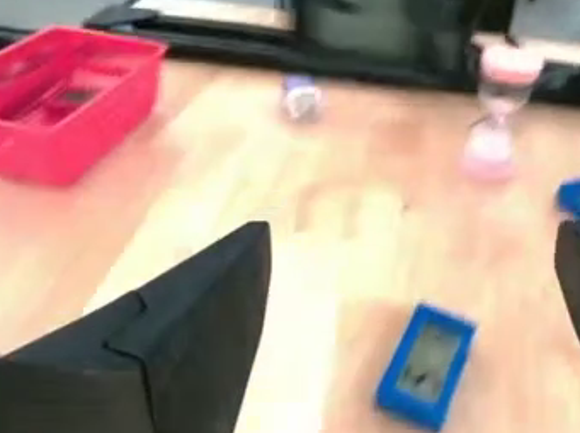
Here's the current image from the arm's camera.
Vertically, in the gripper's view, how far is the blue rectangle at (424, 362) from the jaws' center line? Roughly is fine. -> down: 15 cm
How far does the arm still need to advance before the fingertips are even with the blue rectangle at (424, 362)? Roughly is fine. -> approx. 13 cm
For alignment with the blue rectangle at (424, 362), would you move the gripper left or right? -> right
